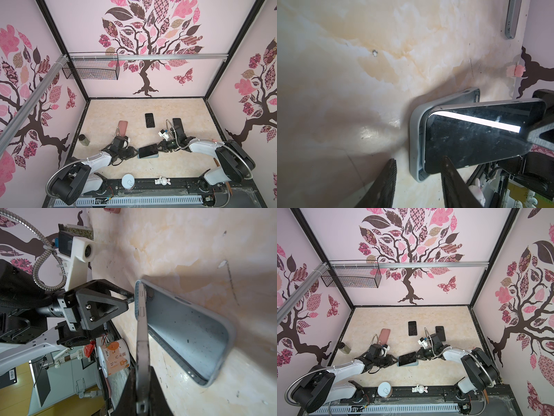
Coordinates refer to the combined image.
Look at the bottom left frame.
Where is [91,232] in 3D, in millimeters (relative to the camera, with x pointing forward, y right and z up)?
(422, -174, 272)

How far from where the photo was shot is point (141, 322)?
87 mm

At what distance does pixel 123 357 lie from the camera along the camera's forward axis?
11.74 inches

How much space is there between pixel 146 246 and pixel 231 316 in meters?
0.138

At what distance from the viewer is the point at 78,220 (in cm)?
51.9

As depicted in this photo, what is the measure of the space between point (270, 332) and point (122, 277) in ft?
0.805

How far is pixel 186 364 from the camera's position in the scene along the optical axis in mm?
137

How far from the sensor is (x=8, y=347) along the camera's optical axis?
0.258 meters

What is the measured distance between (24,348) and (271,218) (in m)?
0.511

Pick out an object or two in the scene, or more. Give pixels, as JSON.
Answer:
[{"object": "phone case", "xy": [187, 332]}]

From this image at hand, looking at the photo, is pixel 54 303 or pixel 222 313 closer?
pixel 222 313

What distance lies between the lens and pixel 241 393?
9.7 centimetres

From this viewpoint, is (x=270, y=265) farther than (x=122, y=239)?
No

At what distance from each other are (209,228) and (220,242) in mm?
16

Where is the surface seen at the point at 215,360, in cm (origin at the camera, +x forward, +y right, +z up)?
(10.9, 7.2, -4.3)

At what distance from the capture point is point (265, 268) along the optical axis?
0.070 metres

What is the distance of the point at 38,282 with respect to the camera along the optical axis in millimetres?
207

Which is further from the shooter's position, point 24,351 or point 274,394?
point 24,351
